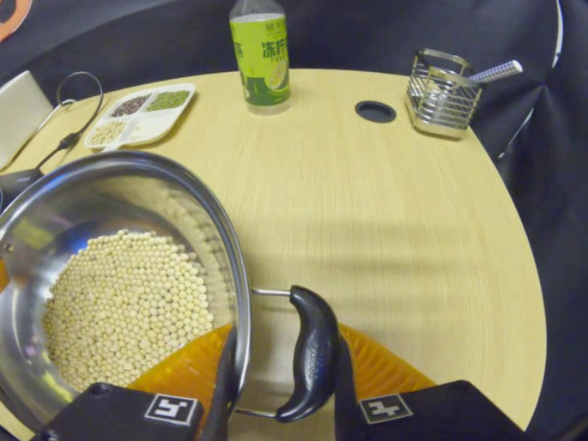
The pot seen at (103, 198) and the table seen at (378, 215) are 24.9 cm apart.
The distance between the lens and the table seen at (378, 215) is 24.7 cm.
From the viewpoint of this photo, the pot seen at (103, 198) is 20.0 cm away.
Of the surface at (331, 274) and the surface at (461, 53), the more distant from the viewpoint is the surface at (461, 53).
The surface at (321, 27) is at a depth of 43.0 cm.
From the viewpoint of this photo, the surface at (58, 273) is 19.1 cm away.
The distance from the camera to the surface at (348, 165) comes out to 28.7 cm.
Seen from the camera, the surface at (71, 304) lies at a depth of 17.6 cm.
